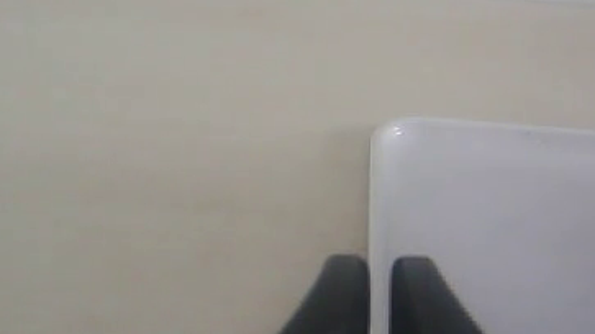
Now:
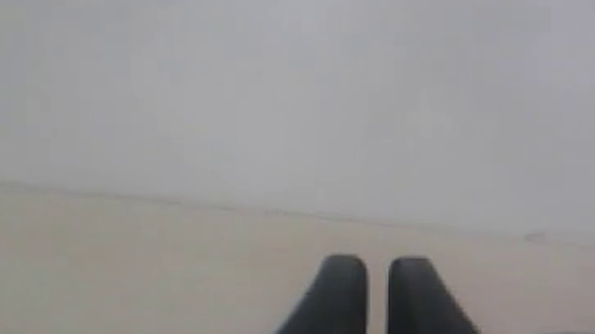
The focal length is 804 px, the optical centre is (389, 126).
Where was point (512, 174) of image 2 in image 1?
out of view
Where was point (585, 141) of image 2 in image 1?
out of view
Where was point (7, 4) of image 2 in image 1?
out of view
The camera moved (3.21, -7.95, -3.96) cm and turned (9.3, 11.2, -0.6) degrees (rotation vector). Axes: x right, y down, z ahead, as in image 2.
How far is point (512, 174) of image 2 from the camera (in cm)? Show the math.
Match in image 1: out of view, so can't triangulate
Estimated depth ≈ 72.5 cm
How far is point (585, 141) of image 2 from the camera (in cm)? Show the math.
Match in image 1: out of view, so can't triangulate
Estimated depth ≈ 72.3 cm
